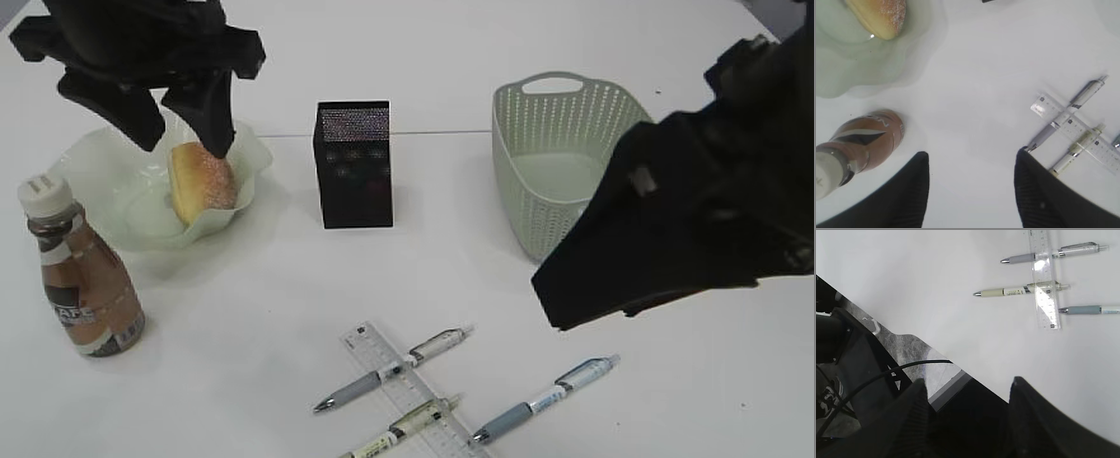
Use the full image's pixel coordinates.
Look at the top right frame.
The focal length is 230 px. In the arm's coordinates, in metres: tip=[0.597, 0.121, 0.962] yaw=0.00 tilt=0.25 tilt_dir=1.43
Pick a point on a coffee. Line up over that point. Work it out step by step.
Coffee: at (863, 148)
Where the gripper would land: (965, 112)
Error right in the picture ≈ -0.093 m
Error up in the picture ≈ -0.017 m
Picture right, in the arm's axes = (cos(yaw), sin(yaw)) = (cos(0.00), sin(0.00)) = (1.000, 0.000)
Picture up, in the arm's axes = (-sin(yaw), cos(yaw)) = (0.000, 1.000)
Move = error right · picture right + error up · picture up = -0.093 · (1.000, 0.000) + (-0.017) · (0.000, 1.000) = (-0.093, -0.017) m
Goal = tip + move = (0.597, 0.121) + (-0.093, -0.017) = (0.504, 0.104) m
Length of the move = √((-0.093)² + (-0.017)²) = 0.095 m
Lined up to begin with (within 0.02 m)? 0.095 ≥ 0.02, so no
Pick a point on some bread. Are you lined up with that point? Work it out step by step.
Bread: at (880, 16)
Where the gripper would land: (965, 112)
Error right in the picture ≈ -0.090 m
Error up in the picture ≈ 0.108 m
Picture right, in the arm's axes = (cos(yaw), sin(yaw)) = (cos(0.00), sin(0.00)) = (1.000, 0.000)
Picture up, in the arm's axes = (-sin(yaw), cos(yaw)) = (0.000, 1.000)
Move = error right · picture right + error up · picture up = -0.090 · (1.000, 0.000) + 0.108 · (0.000, 1.000) = (-0.090, 0.108) m
Goal = tip + move = (0.597, 0.121) + (-0.090, 0.108) = (0.507, 0.229) m
Length of the move = √((-0.090)² + 0.108²) = 0.141 m
Lined up (within 0.02 m)? 0.141 ≥ 0.02, so no
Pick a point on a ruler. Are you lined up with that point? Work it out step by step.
Ruler: at (1082, 142)
Where the gripper would land: (965, 112)
Error right in the picture ≈ 0.162 m
Error up in the picture ≈ -0.041 m
Picture right, in the arm's axes = (cos(yaw), sin(yaw)) = (cos(0.00), sin(0.00)) = (1.000, 0.000)
Picture up, in the arm's axes = (-sin(yaw), cos(yaw)) = (0.000, 1.000)
Move = error right · picture right + error up · picture up = 0.162 · (1.000, 0.000) + (-0.041) · (0.000, 1.000) = (0.162, -0.041) m
Goal = tip + move = (0.597, 0.121) + (0.162, -0.041) = (0.759, 0.080) m
Length of the move = √(0.162² + (-0.041)²) = 0.167 m
Lined up (within 0.02 m)? 0.167 ≥ 0.02, so no
